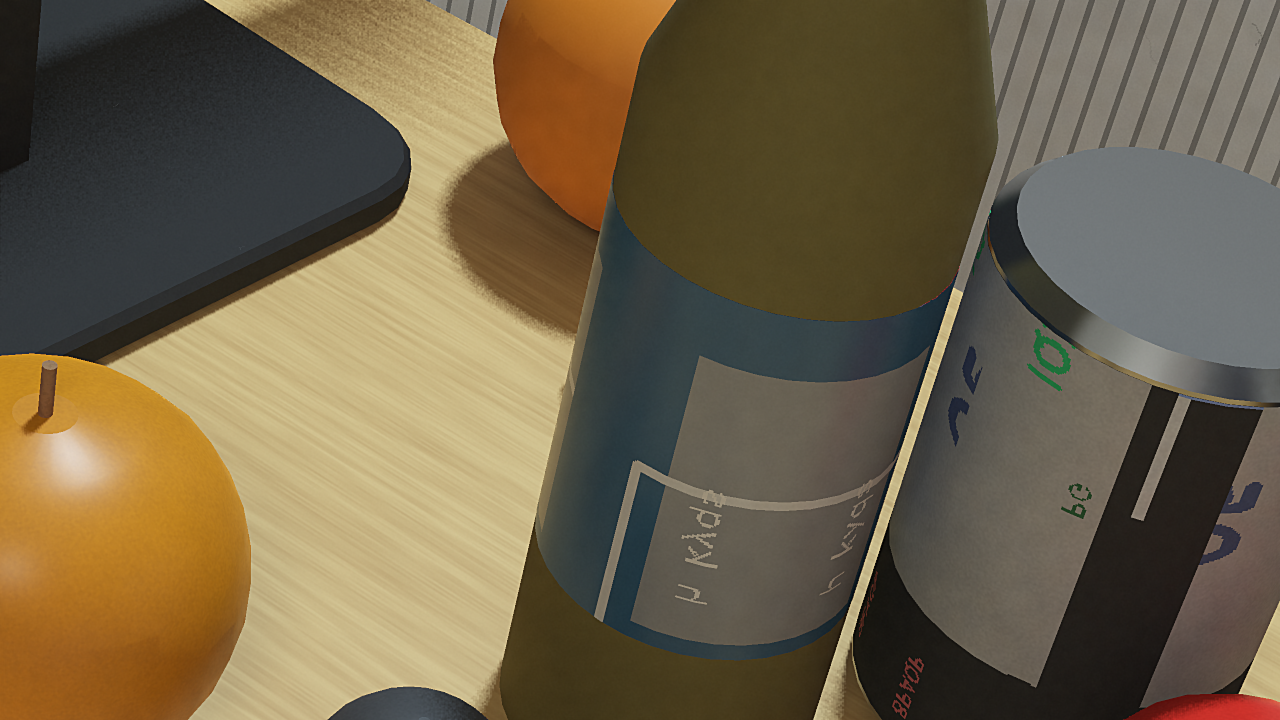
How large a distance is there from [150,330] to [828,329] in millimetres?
197

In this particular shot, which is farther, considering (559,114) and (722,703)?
(559,114)

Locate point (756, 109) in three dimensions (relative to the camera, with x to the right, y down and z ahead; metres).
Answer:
(0.018, -0.039, 0.441)

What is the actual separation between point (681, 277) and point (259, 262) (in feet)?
0.61

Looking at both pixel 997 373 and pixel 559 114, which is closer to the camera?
pixel 997 373

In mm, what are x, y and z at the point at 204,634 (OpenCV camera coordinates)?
(-73, 46, 477)

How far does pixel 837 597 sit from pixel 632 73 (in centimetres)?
15.8

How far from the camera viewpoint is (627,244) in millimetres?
468

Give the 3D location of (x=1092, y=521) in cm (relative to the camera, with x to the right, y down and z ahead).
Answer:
(7.9, 2.8, 49.7)

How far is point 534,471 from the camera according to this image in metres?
0.60

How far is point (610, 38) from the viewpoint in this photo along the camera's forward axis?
2.038 ft

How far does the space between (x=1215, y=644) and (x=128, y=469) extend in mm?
197

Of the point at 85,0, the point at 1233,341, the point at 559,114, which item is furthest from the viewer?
the point at 85,0

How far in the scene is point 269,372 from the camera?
0.60 meters

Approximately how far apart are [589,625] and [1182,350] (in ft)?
0.37

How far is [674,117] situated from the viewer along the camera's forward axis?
450 mm

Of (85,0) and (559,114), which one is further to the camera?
(85,0)

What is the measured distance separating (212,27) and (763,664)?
0.26 metres

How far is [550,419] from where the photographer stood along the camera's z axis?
2.005ft

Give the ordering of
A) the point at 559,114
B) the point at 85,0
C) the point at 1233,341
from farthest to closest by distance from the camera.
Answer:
the point at 85,0
the point at 559,114
the point at 1233,341

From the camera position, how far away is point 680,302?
1.514 feet

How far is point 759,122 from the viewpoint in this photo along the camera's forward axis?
0.44 meters

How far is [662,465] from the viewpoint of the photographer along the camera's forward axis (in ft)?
1.57
